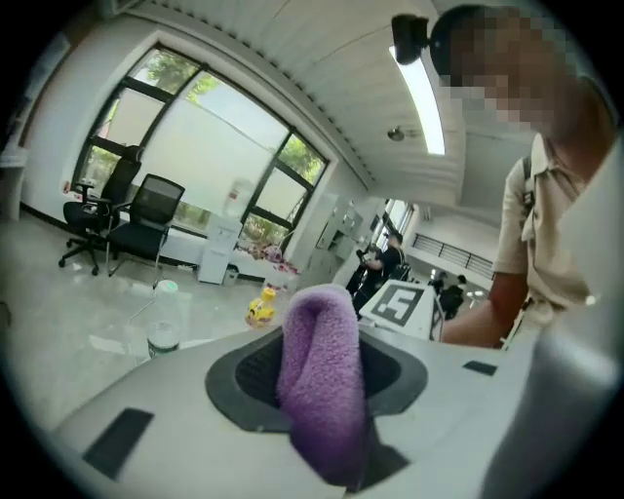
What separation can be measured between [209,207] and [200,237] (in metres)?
0.440

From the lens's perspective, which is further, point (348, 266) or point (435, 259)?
point (435, 259)

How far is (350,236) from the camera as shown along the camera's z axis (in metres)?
2.678

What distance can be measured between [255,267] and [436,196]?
335.2cm

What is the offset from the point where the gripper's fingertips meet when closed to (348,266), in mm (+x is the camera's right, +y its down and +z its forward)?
(729, 277, 2935)

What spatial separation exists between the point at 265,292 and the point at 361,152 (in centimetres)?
299.0

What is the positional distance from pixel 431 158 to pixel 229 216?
112.53 inches

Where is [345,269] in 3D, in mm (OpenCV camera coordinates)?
(670, 389, 3023)

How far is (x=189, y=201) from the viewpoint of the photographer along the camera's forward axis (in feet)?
5.146

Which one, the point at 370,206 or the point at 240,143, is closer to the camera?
the point at 240,143

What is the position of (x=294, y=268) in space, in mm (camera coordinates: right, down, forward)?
(-296, 278, 2298)

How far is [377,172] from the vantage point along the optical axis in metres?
2.742

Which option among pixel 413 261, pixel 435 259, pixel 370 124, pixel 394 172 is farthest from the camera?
pixel 413 261

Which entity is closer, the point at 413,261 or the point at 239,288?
the point at 239,288

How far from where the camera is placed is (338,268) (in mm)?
2837

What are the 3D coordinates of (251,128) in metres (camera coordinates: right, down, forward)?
(-0.909, -1.790, 1.673)

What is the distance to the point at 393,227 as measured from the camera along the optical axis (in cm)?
543.7

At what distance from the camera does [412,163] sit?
193.0 centimetres

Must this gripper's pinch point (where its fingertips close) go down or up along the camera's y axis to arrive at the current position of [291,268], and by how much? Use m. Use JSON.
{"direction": "down", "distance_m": 0.217}

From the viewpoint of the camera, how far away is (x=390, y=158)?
212.5 cm

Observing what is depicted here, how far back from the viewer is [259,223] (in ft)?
7.601

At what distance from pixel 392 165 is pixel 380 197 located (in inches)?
34.18

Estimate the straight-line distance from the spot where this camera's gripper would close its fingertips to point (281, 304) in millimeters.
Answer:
2039

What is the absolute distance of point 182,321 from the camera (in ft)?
2.992

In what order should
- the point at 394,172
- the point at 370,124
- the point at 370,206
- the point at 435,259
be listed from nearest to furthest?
the point at 370,124
the point at 394,172
the point at 370,206
the point at 435,259

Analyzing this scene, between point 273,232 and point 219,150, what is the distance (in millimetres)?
1526

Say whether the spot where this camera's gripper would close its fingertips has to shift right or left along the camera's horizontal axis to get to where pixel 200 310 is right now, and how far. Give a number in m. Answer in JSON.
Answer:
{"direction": "left", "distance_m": 1.084}
